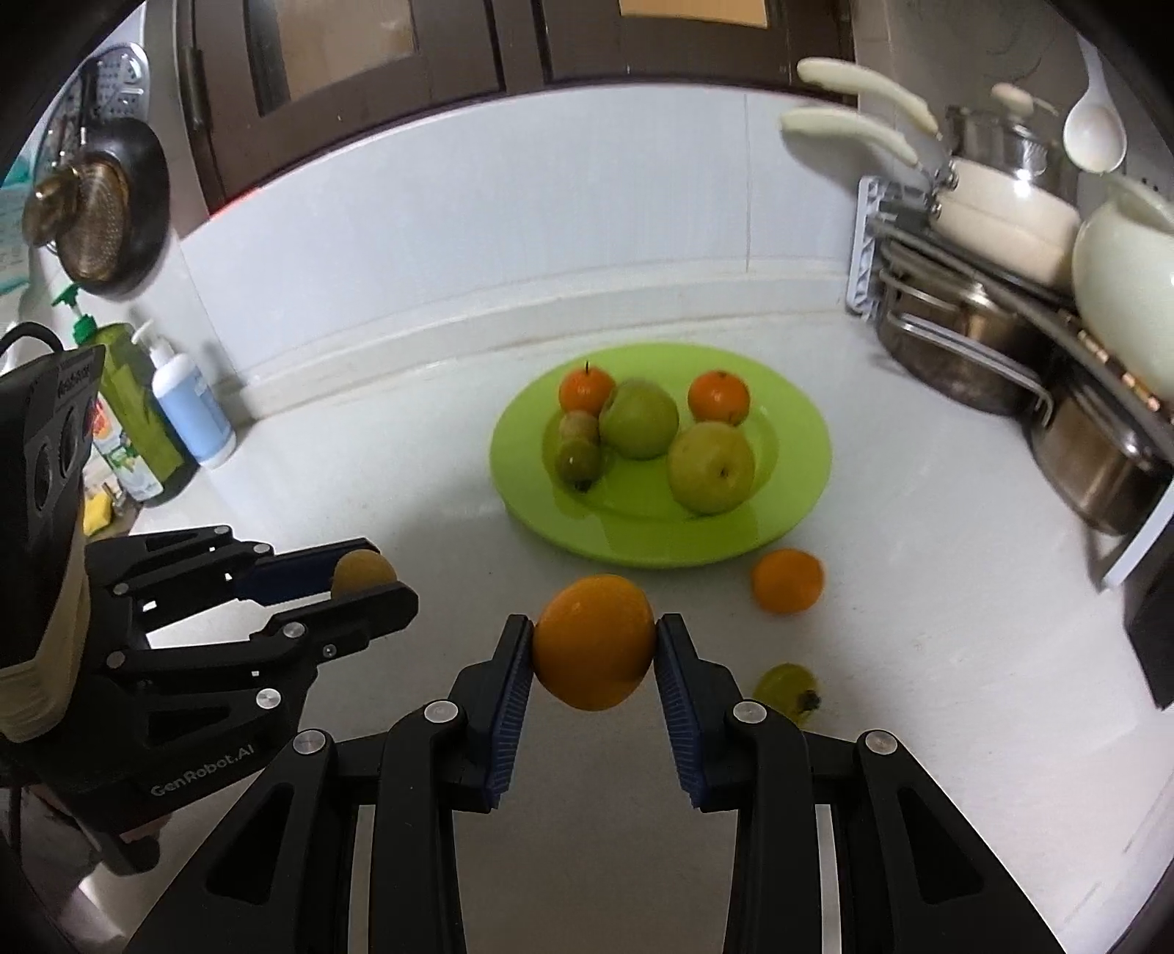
For someone opposite the camera, to bring the yellow-green fruit located at (789, 687) closer to the orange located at (596, 630), should I say move it to your right or left?
1) right
2) left
=> 1
Were the orange located at (596, 630) swapped with the yellow-green fruit located at (789, 687), would the orange located at (596, 630) move toward the left side of the frame?
1) no
2) yes
=> 1
